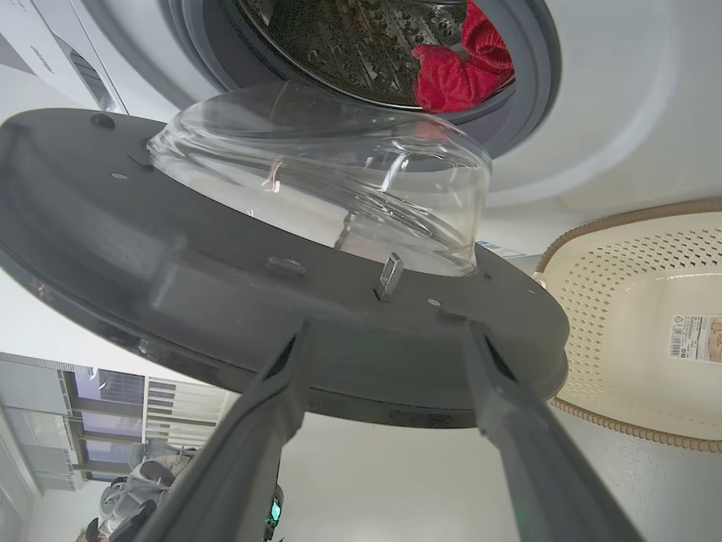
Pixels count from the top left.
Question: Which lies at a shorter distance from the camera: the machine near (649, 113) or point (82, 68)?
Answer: machine near (649, 113)

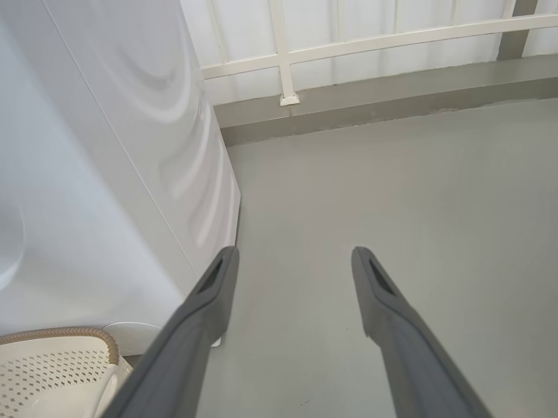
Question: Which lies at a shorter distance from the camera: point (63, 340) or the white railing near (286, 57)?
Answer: point (63, 340)

